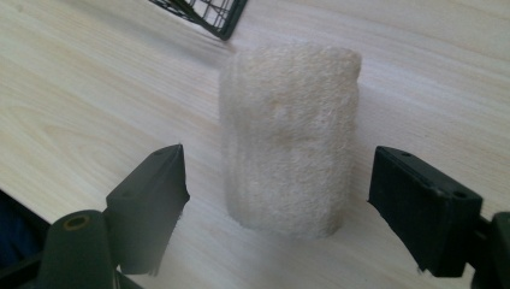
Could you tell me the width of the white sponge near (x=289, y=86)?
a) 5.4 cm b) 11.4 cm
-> a
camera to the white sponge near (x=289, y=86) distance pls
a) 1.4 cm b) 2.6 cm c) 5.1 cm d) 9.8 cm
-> d
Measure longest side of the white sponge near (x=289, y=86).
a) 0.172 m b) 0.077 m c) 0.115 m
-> b
